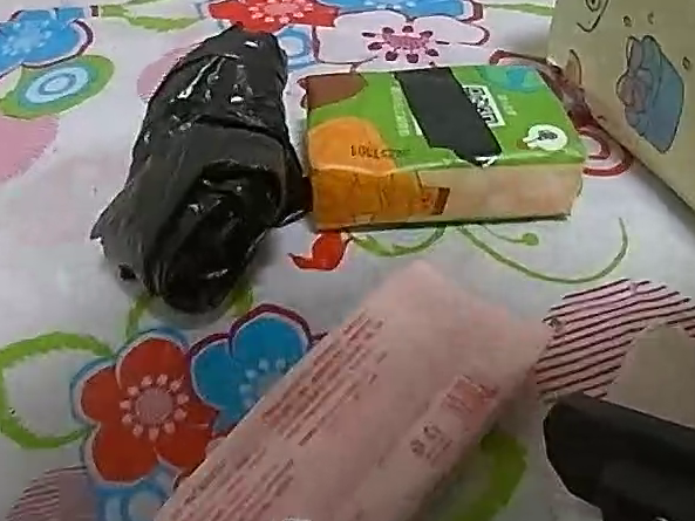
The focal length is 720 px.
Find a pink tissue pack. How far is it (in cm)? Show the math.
Location: (341, 444)
Opposite edges: (271, 387), (422, 509)
Span in the image = √((422 − 271)² + (509 − 387)²) = 194 px
True span ≈ 4.0 cm
Depth = focal length × true span / span in the image = 720 × 4.0 / 194 = 14.8 cm
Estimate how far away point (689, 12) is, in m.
0.15
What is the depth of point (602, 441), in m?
0.11
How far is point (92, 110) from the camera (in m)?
0.25
